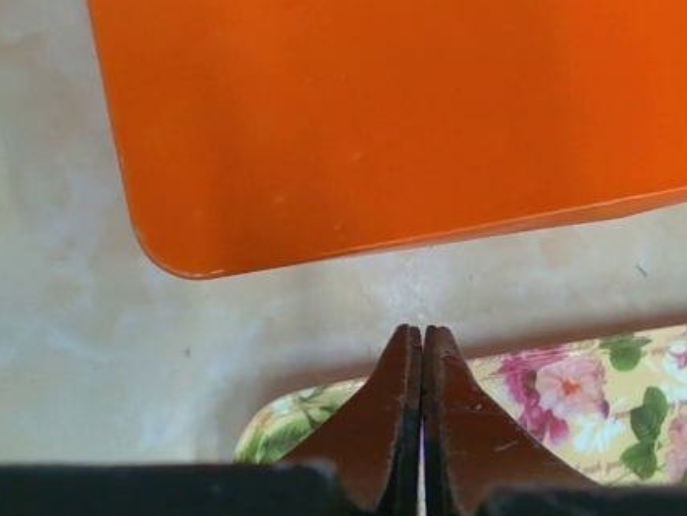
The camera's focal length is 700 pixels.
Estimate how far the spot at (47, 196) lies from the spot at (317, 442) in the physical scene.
155 millimeters

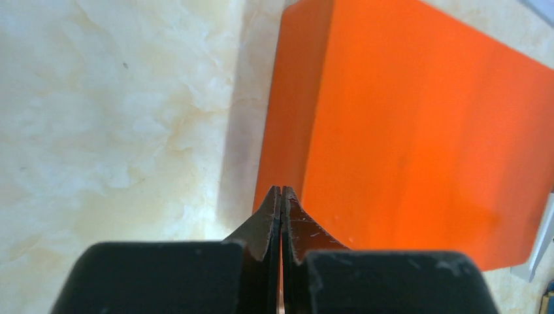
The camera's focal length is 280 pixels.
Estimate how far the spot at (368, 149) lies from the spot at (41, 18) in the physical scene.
192 millimeters

